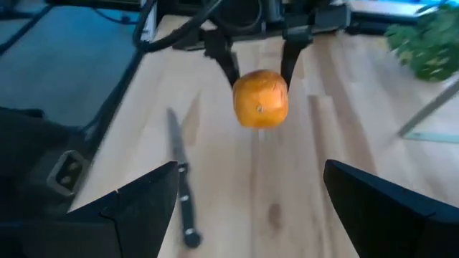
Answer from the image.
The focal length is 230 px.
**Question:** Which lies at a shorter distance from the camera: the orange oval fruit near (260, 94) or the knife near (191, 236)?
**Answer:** orange oval fruit

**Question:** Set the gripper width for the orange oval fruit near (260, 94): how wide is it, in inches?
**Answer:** 2.0

